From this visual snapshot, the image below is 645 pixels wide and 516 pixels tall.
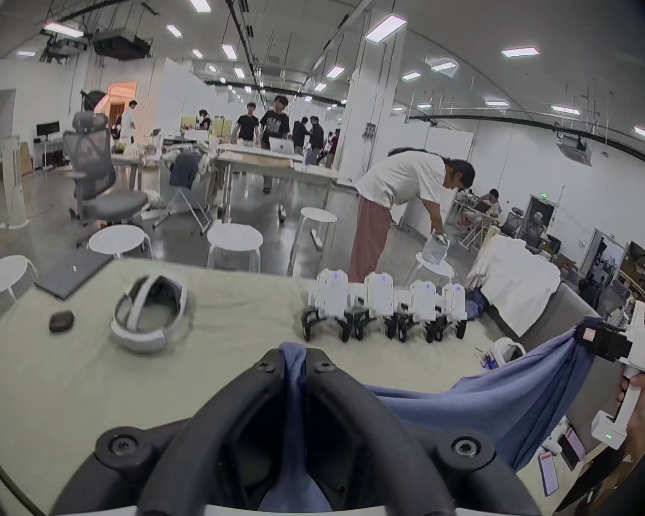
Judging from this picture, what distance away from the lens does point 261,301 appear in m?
0.776

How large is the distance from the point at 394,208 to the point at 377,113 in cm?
294.7

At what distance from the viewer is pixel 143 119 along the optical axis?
4290 mm

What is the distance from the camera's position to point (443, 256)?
4.983 feet

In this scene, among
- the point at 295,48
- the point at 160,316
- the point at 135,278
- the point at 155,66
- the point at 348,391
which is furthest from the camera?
the point at 295,48

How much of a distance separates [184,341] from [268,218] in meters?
2.574

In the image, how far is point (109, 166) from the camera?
133.9 centimetres

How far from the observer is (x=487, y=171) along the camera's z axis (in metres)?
6.203

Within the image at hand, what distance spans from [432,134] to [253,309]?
155.93 inches

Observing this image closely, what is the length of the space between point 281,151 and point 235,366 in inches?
100.46

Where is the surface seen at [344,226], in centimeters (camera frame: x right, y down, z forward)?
(32.9, -46.3, 341.7)

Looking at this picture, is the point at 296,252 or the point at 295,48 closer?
the point at 296,252

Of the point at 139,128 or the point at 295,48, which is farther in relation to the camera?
the point at 295,48

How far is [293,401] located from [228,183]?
7.578 ft

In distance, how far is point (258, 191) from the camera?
13.255 ft

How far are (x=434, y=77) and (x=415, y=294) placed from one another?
8.017 m

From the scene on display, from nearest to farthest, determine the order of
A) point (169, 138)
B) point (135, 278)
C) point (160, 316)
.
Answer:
point (160, 316)
point (135, 278)
point (169, 138)

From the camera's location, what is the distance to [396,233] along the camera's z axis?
360.2 cm

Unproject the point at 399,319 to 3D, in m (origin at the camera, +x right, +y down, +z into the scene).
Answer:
(0.272, 0.216, 0.785)

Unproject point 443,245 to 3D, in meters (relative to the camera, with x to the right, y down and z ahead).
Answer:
(0.830, -0.076, 1.489)

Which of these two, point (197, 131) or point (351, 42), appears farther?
point (351, 42)

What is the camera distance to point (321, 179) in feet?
6.695

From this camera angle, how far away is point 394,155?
4.627 ft
